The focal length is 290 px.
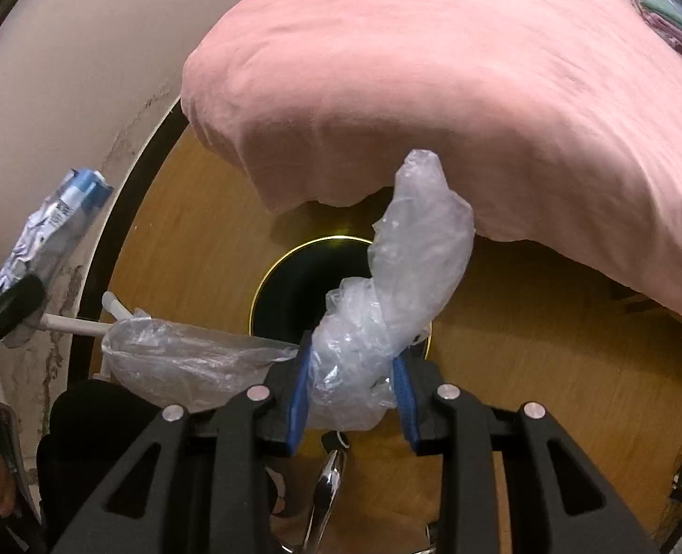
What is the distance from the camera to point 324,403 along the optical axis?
10.1 centimetres

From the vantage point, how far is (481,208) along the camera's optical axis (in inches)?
11.54

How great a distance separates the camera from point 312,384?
9.7cm

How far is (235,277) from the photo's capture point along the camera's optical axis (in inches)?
26.18

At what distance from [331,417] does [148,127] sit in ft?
3.518

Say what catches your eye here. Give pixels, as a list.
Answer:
- pale wall [49, 81]
- twisted clear plastic bag [399, 282]

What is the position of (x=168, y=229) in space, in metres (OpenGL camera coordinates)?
(-0.523, 0.141, -0.748)

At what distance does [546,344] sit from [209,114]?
752 millimetres

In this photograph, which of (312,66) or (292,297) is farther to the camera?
(292,297)

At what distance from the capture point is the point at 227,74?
0.882ft

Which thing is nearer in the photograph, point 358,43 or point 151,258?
point 358,43

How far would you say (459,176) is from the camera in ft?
0.837

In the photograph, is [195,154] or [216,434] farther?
[195,154]

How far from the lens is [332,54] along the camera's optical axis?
0.225 m

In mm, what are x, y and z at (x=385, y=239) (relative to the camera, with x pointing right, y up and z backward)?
(17, 14, -108)

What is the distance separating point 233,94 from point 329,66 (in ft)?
0.409

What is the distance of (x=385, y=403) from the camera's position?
10.5cm

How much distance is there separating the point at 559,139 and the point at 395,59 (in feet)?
0.540
